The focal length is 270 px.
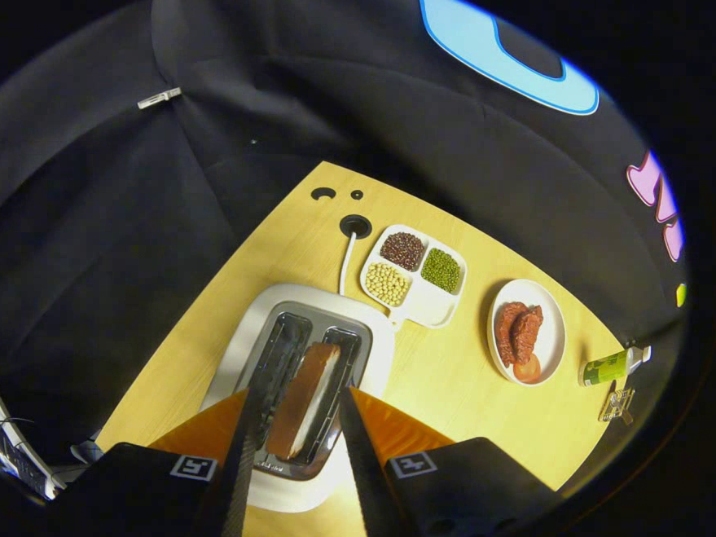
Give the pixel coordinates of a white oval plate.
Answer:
(547,331)

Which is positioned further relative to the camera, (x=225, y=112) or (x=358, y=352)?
(x=225, y=112)

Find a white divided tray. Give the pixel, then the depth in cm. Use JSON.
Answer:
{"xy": [429, 306], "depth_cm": 39.1}

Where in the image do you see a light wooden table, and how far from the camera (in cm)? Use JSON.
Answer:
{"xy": [450, 376], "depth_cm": 35.2}

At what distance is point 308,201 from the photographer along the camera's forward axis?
0.50 meters

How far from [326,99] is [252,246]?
371 millimetres

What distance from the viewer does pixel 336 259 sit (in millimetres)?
429

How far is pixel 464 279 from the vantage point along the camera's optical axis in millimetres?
422

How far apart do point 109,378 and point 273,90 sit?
1061 millimetres

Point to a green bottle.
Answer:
(612, 365)

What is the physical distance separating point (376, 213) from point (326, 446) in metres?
0.44

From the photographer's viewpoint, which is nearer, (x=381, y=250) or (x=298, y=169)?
(x=381, y=250)

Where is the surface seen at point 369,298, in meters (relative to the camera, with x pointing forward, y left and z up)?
(0.395, -0.018, -0.051)

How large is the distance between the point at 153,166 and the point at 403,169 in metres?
0.58

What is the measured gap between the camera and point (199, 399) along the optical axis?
27.4 cm

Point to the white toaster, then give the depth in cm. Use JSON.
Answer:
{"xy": [262, 331], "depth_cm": 19.2}

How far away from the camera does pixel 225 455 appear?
0.06 metres

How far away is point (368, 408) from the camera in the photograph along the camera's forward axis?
0.12 metres

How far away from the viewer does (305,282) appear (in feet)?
1.31

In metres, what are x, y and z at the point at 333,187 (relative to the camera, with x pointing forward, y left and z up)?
(0.532, 0.044, 0.195)

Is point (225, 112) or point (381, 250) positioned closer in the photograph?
point (381, 250)

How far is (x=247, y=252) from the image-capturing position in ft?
1.36
